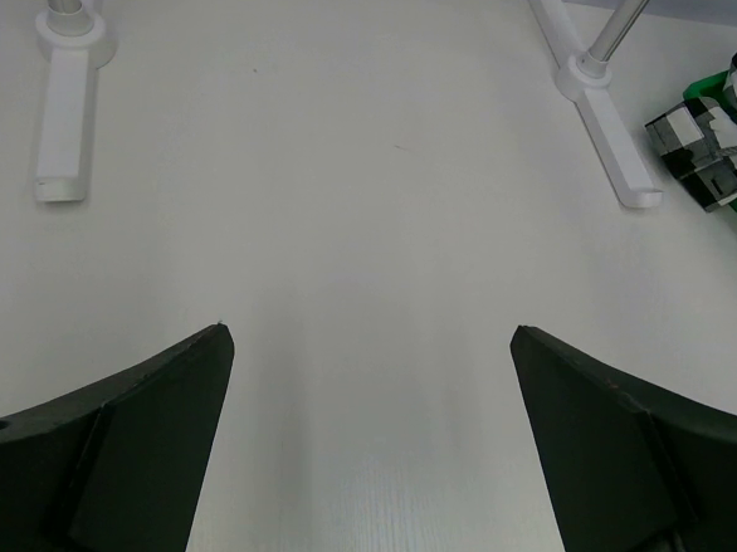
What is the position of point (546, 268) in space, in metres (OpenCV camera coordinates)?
(0.161, -0.007, 0.440)

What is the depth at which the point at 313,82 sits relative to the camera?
1.624ft

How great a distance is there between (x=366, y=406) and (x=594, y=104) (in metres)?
0.417

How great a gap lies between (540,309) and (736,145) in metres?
0.287

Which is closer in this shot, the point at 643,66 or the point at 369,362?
the point at 369,362

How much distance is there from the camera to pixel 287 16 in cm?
53.4

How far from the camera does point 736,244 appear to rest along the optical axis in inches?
19.66

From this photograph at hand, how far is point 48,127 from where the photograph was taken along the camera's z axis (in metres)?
0.396

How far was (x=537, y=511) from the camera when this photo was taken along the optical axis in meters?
0.341

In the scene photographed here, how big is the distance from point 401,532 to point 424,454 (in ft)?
0.173

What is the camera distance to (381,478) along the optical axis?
1.094 feet

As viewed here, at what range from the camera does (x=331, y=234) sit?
0.416 metres

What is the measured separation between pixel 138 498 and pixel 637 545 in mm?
90

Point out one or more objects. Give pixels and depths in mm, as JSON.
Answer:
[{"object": "shirt", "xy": [706, 140], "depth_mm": 499}]

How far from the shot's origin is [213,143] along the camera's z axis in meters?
0.437

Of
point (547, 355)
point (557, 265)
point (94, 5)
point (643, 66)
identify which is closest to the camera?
point (547, 355)

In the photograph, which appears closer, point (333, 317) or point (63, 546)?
point (63, 546)

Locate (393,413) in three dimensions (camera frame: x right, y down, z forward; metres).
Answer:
(0.018, 0.100, 0.355)
